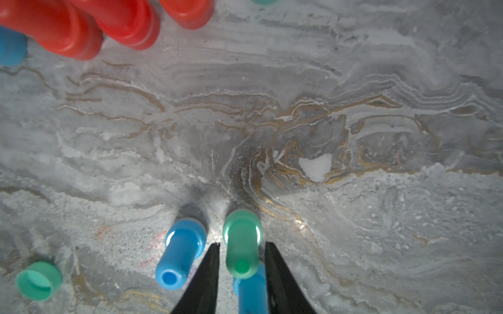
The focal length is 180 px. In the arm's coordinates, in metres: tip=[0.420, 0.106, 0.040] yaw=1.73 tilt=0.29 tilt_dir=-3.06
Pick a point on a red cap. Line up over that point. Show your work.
Red cap: at (191, 13)
Where the gripper would land: (245, 253)
Error right in the image ~ -0.026 m
Error up in the image ~ 0.114 m
Image right, in the arm's axes = (cos(yaw), sin(yaw)) = (cos(1.73), sin(1.73)) = (-0.159, 0.987)
Image up, in the arm's axes = (-sin(yaw), cos(yaw)) = (-0.987, -0.159)
Move = error right * image right + error up * image up = -0.026 * (-0.159, 0.987) + 0.114 * (-0.987, -0.159) = (-0.108, -0.044) m
New position = tip + move = (0.420, 0.106) + (-0.108, -0.044) = (0.312, 0.062) m
Distance to move = sqrt((-0.108)**2 + (-0.044)**2) = 0.117 m
Lined up to begin with (within 0.02 m)? 0.117 >= 0.02, so no
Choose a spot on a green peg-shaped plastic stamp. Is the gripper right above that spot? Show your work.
Green peg-shaped plastic stamp: at (241, 226)
Where the gripper would land: (245, 253)
Error right in the image ~ -0.002 m
Error up in the image ~ 0.008 m
Image right, in the arm's axes = (cos(yaw), sin(yaw)) = (cos(1.73), sin(1.73)) = (-0.159, 0.987)
Image up, in the arm's axes = (-sin(yaw), cos(yaw)) = (-0.987, -0.159)
Move = error right * image right + error up * image up = -0.002 * (-0.159, 0.987) + 0.008 * (-0.987, -0.159) = (-0.008, -0.003) m
New position = tip + move = (0.420, 0.106) + (-0.008, -0.003) = (0.412, 0.103) m
Distance to move = sqrt((-0.008)**2 + (-0.003)**2) = 0.009 m
Lined up (within 0.02 m)? 0.009 < 0.02, so yes
